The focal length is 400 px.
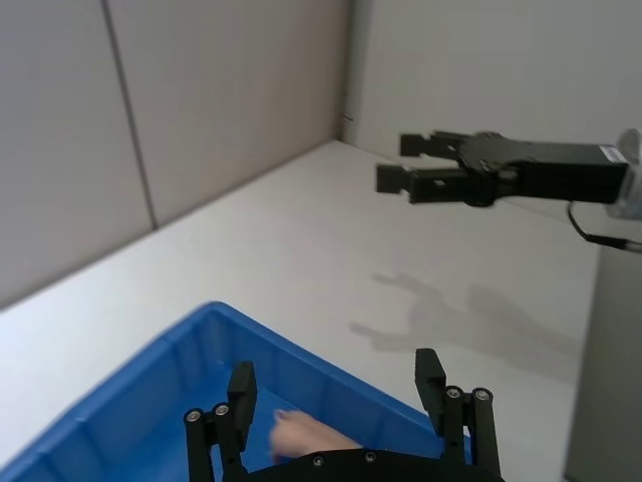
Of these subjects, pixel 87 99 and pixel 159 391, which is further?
pixel 87 99

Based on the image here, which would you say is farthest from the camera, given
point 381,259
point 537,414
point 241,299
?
point 381,259

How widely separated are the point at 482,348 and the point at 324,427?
19.8 centimetres

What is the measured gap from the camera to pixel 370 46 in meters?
0.67

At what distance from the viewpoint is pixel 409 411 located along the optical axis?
0.26 meters

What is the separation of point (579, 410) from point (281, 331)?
2.011 feet

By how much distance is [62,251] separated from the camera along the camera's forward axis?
16.74 inches

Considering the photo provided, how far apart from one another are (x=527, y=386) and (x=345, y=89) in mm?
579

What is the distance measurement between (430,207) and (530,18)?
28.8 centimetres

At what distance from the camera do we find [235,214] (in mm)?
552

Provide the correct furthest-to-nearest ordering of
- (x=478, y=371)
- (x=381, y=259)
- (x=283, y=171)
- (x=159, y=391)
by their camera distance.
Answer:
(x=283, y=171) → (x=381, y=259) → (x=478, y=371) → (x=159, y=391)

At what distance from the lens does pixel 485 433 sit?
14.2cm

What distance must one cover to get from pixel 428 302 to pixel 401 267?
63 mm

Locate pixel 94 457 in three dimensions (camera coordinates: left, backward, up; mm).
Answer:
(151, -259, -147)

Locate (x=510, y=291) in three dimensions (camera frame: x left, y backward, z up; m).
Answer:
(-0.224, -0.470, -0.067)

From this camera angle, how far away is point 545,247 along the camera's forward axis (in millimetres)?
545

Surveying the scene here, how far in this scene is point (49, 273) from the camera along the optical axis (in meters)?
0.42

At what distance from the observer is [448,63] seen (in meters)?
0.62

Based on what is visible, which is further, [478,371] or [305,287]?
[305,287]

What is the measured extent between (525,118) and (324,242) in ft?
1.18

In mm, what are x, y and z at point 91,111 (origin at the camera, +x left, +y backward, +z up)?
(231, -392, 123)

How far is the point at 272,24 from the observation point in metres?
0.54

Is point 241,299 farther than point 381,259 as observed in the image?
No
